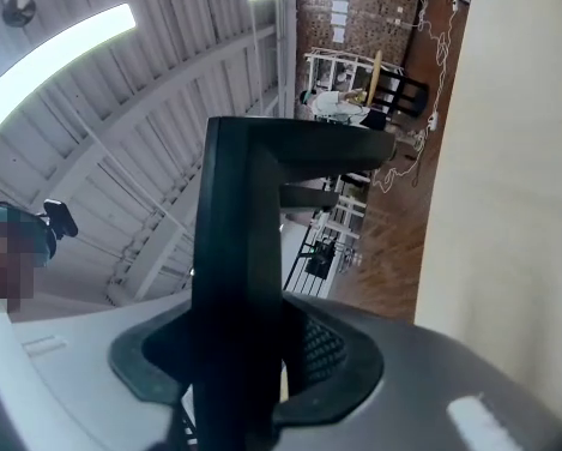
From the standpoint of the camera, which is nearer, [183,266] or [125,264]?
[125,264]

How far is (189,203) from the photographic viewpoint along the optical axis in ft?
7.879

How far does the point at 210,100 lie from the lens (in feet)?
7.248

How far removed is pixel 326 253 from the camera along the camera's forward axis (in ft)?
11.349

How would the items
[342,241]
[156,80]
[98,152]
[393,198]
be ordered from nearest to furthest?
[98,152]
[156,80]
[393,198]
[342,241]

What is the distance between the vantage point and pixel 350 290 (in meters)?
2.763

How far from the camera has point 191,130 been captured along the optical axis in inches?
84.01

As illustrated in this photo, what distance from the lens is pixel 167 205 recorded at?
2320 mm

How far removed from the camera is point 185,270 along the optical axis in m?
3.466

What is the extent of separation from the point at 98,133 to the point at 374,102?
3.147 meters

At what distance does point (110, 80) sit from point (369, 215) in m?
4.014

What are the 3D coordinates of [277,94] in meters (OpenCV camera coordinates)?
(0.013, -3.065, 3.611)

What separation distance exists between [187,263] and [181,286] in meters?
0.601

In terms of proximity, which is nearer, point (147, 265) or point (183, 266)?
point (147, 265)

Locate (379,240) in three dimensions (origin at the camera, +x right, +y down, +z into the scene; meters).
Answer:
(1.350, 0.223, 2.415)

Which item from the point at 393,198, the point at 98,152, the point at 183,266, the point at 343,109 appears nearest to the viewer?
the point at 98,152

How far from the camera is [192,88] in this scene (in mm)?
1781

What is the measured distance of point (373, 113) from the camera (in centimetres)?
183.0

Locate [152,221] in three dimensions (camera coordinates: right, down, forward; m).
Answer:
(-1.788, -0.020, 2.146)

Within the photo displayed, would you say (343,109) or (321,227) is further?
(321,227)

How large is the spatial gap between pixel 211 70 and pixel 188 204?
204.8 centimetres

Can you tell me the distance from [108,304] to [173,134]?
7.462ft

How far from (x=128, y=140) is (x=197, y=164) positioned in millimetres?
1291
